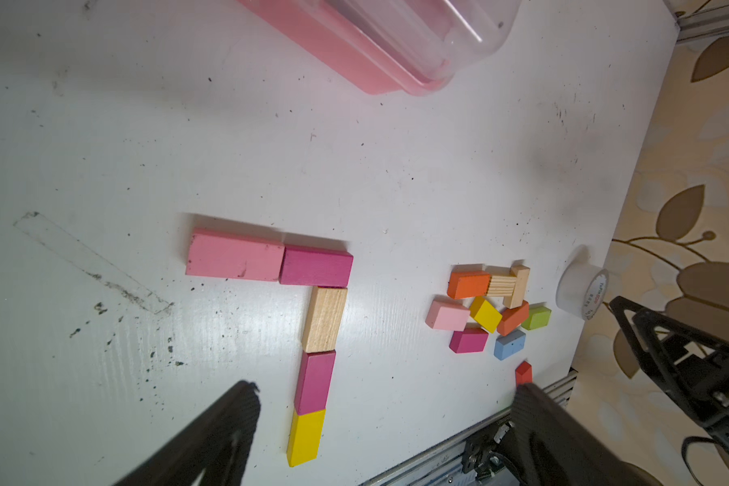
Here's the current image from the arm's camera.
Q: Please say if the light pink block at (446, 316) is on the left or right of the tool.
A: Right.
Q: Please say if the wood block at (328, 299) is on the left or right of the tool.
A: Left.
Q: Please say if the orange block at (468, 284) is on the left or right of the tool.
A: Right.
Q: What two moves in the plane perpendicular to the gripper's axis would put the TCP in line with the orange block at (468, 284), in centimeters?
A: 10.2 cm right, 11.1 cm down.
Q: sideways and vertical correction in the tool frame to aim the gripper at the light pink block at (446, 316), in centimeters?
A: 7.4 cm right, 14.1 cm down.
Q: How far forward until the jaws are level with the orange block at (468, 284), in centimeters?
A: 22.1 cm.
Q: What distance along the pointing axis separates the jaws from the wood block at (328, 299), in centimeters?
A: 13.5 cm.
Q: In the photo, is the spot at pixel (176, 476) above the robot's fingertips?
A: No.
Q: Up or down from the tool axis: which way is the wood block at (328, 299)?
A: Down.
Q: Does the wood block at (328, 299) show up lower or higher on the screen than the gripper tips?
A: Higher.
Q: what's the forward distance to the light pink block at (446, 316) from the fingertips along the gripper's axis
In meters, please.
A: 0.200 m.
